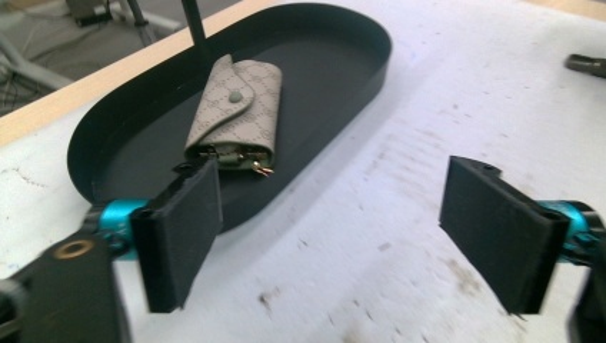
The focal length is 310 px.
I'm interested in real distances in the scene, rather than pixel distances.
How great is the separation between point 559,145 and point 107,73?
0.43 metres

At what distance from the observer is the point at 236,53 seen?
31.0cm

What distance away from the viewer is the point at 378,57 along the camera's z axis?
11.98 inches

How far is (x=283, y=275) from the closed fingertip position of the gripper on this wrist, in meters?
0.09

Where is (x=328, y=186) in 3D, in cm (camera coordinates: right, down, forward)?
(1.9, 1.1, 22.1)

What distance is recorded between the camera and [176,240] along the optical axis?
7.6cm

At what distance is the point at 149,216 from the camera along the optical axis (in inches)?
2.73

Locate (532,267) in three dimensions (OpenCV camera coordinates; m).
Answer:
(0.052, 0.022, 0.070)

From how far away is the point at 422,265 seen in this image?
183 millimetres

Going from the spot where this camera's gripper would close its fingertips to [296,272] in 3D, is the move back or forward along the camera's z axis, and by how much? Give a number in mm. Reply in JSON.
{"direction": "forward", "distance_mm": 68}

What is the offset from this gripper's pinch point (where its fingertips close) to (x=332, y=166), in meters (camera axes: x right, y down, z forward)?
(0.012, -0.010, 0.120)

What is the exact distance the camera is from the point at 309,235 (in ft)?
0.64

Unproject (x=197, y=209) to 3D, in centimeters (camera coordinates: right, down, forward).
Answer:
(-3.0, 1.1, 8.9)

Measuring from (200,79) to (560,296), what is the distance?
0.30m

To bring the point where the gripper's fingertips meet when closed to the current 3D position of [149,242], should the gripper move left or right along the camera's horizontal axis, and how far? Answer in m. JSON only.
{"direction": "left", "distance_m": 0.045}

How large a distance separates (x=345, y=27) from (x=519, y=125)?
0.19 meters

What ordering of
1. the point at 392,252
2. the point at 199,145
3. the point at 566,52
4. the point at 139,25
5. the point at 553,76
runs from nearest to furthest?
the point at 392,252
the point at 199,145
the point at 553,76
the point at 566,52
the point at 139,25

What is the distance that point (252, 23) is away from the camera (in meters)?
0.31

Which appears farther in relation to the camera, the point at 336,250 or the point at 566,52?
the point at 566,52

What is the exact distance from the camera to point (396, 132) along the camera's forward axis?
259 mm

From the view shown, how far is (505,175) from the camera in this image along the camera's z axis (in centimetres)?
22.8

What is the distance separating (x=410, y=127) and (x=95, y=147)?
0.25m

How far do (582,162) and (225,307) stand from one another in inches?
10.83

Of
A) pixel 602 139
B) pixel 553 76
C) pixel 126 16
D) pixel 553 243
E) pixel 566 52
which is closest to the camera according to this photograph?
pixel 553 243

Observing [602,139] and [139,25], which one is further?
[139,25]

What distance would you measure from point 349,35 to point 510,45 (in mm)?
184

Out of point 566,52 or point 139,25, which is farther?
point 139,25
